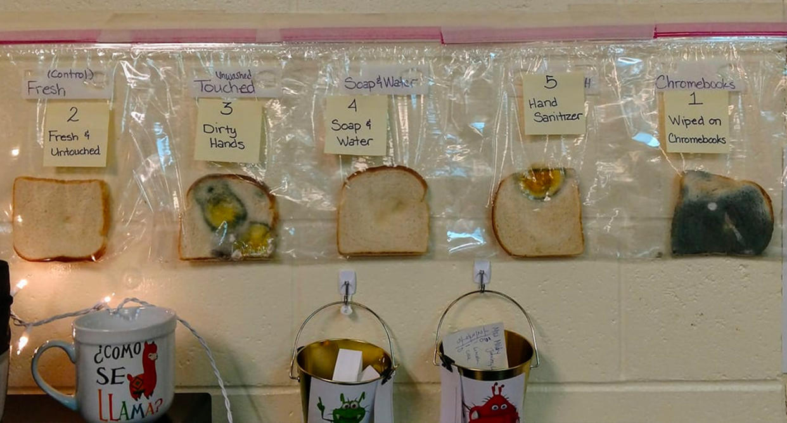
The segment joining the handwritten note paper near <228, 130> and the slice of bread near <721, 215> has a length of 0.576 m.
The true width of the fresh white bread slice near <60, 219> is 0.109 m.
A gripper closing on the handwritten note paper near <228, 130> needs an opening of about 0.075 m.
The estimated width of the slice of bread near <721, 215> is 0.114 m.
